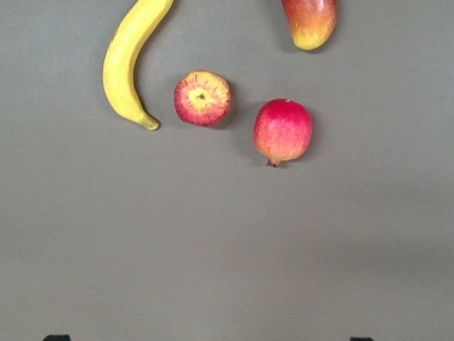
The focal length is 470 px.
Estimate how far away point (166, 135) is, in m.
0.661
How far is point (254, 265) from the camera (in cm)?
68.1
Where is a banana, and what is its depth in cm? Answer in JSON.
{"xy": [151, 9], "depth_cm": 59.9}
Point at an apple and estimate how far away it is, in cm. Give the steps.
Location: (202, 94)
Edges: (174, 98), (231, 98)
Span in the image = 231 - 174 = 57 px
Actual span ≈ 7.2 cm
Depth = focal length × actual span / span in the image = 470 × 7.2 / 57 = 59.4 cm
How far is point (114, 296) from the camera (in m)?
0.706
